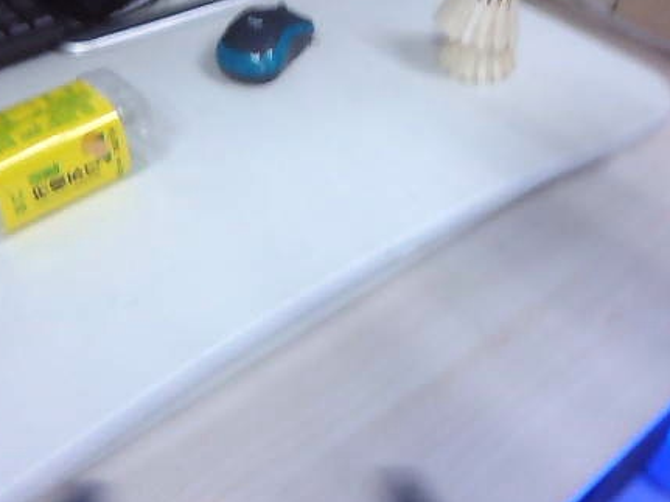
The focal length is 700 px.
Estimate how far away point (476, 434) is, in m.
0.401
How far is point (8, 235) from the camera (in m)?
0.420
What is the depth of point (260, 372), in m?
0.426
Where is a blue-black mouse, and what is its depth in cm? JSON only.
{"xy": [263, 39], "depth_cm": 52.8}
